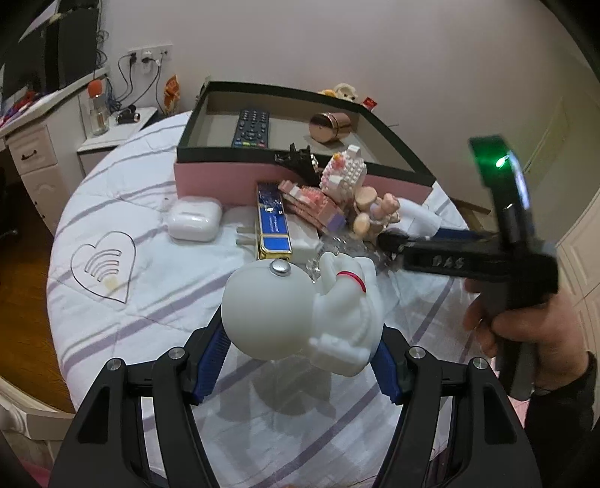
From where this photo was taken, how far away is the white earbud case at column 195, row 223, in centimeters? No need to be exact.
17 centimeters
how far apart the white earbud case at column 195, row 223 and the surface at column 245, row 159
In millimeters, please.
65 millimeters
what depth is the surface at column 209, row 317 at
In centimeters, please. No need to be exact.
14 centimeters
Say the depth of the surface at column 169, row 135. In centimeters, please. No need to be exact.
26 centimeters
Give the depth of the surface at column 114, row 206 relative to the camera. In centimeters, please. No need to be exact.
17 centimeters
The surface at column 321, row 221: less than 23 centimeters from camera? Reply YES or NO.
YES
